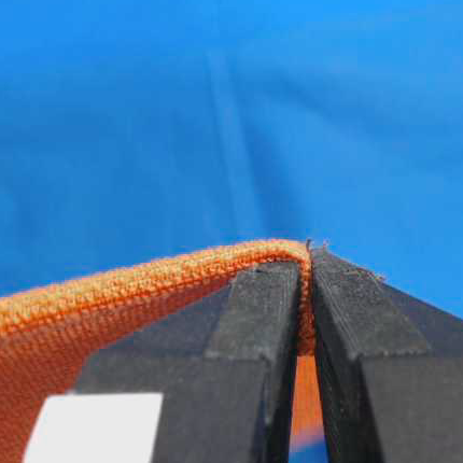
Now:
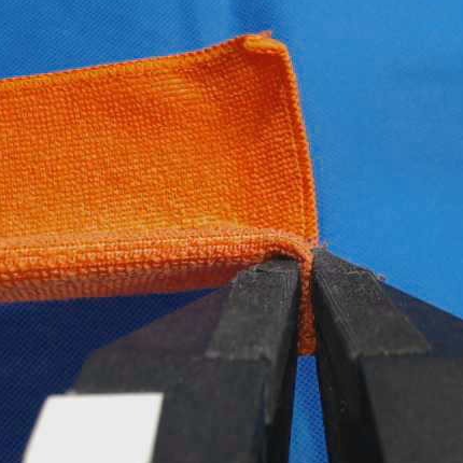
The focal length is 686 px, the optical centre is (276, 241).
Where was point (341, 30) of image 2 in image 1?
hidden
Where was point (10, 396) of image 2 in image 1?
out of view
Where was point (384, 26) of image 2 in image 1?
hidden
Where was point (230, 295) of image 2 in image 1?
on the gripper
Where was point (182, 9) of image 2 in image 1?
hidden
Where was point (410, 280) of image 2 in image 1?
out of view
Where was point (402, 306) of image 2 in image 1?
on the gripper
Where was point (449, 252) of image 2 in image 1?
out of view
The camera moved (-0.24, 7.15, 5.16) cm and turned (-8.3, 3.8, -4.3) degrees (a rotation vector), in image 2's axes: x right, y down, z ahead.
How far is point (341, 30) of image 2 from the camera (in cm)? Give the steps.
Same point in image 1: hidden, so can't triangulate
Estimated depth ≈ 25.1 cm
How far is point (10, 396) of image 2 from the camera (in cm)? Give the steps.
Same point in image 1: out of view, so can't triangulate
Estimated depth ≈ 21.1 cm
